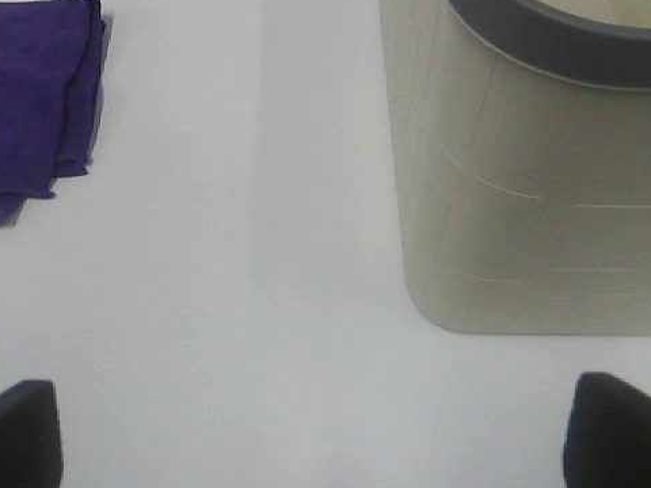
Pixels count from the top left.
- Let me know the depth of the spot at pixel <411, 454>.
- About 32.4 centimetres.
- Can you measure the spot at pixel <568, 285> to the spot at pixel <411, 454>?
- Around 10.8 centimetres.
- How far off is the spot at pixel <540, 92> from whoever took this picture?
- I'd say 20.3 centimetres.
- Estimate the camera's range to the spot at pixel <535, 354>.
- Approximately 35.7 centimetres.
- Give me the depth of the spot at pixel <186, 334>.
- 35.4 centimetres, roughly.
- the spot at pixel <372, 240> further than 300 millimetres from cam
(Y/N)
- Y
